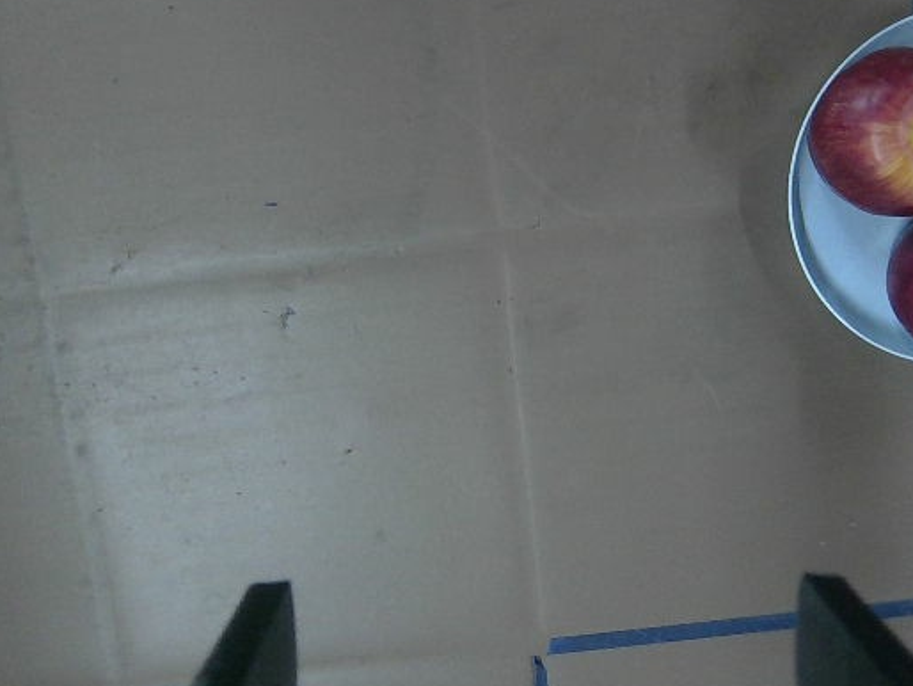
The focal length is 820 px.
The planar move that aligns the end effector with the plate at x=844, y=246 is 0.18 m to the right and 0.06 m up.
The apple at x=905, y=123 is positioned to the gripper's right.
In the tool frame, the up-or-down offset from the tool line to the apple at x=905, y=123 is 0.12 m up.
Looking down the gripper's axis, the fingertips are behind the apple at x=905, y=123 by 0.22 m.
